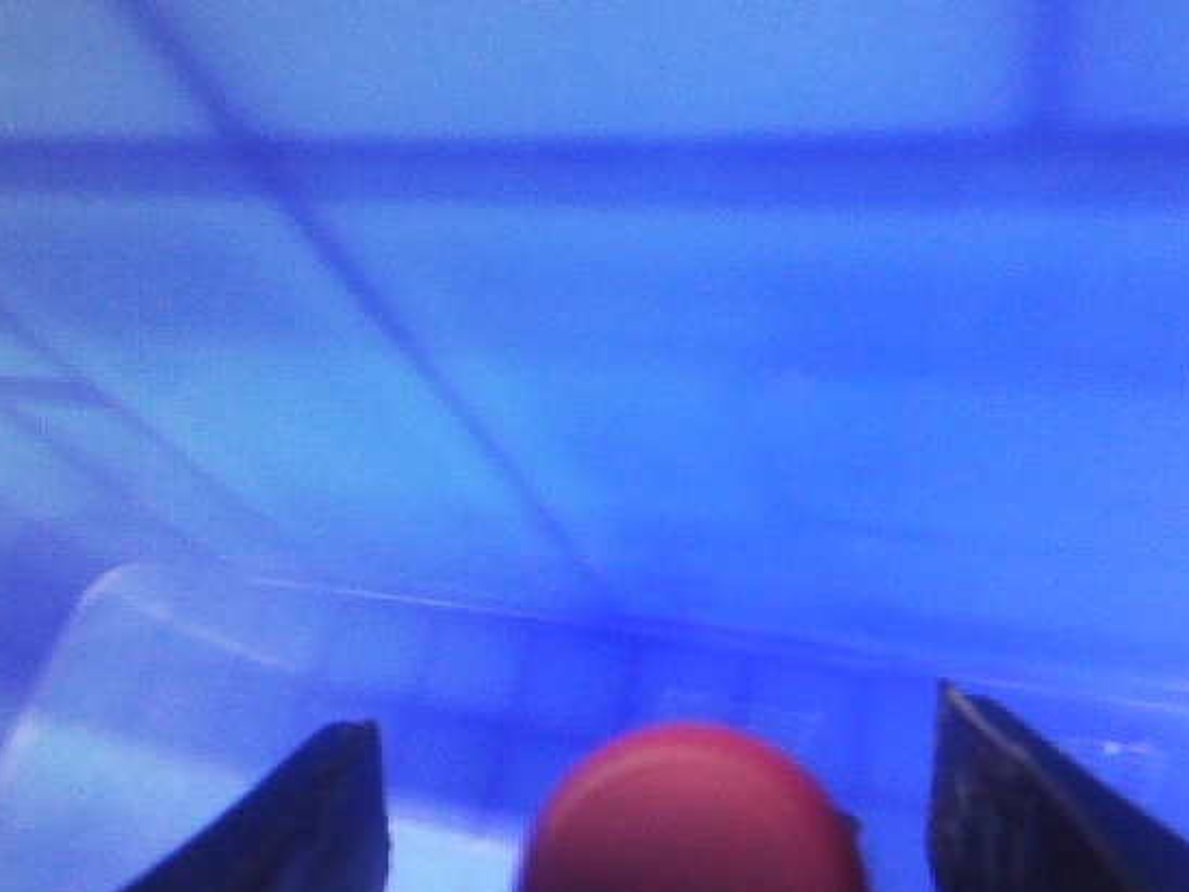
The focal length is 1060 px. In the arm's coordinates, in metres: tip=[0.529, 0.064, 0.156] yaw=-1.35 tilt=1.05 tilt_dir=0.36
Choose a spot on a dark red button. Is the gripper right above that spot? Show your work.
Dark red button: at (691, 886)
Going straight down, the gripper lands at: (657, 787)
Gap right in the picture ≈ 0.003 m
Gap up in the picture ≈ -0.012 m
Picture right, in the arm's axes = (cos(yaw), sin(yaw)) = (cos(-1.35), sin(-1.35)) = (0.219, -0.976)
Picture up, in the arm's axes = (-sin(yaw), cos(yaw)) = (0.976, 0.219)
Move = gap right · picture right + gap up · picture up = 0.003 · (0.219, -0.976) + (-0.012) · (0.976, 0.219) = (-0.011, -0.006) m
Target = tip + move = (0.529, 0.064) + (-0.011, -0.006) = (0.518, 0.058) m
Distance to move = √((-0.011)² + (-0.006)²) = 0.013 m
Lined up (within 0.02 m)? 0.013 < 0.02, so yes
